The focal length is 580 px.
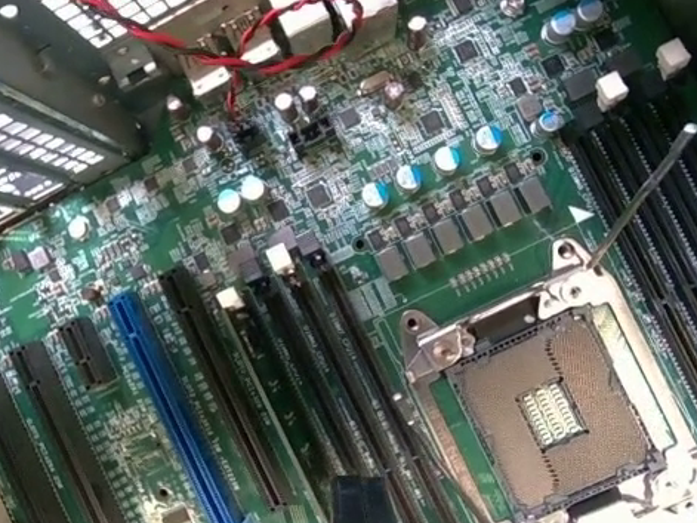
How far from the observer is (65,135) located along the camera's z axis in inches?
6.48

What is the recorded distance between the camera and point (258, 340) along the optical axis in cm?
19.1

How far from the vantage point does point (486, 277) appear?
7.94 inches

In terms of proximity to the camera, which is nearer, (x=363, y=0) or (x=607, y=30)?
(x=363, y=0)

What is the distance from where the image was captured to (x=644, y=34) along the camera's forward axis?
0.659ft

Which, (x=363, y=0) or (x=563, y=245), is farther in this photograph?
(x=563, y=245)

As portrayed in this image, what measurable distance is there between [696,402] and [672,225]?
0.059m

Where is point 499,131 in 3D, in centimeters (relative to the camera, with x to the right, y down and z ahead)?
(4.9, -4.2, 19.4)

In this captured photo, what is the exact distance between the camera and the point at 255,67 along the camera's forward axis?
195mm

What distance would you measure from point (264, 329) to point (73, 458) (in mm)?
81

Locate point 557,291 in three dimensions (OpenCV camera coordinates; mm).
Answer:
(69, 10, 196)

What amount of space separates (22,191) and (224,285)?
7.5 cm

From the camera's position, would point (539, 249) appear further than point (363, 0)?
Yes

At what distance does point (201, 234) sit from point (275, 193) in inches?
1.20

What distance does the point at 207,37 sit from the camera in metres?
0.189

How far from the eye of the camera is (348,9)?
175 mm

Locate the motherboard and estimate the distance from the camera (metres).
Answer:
[432, 104], 0.204 metres

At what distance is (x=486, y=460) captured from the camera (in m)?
0.200
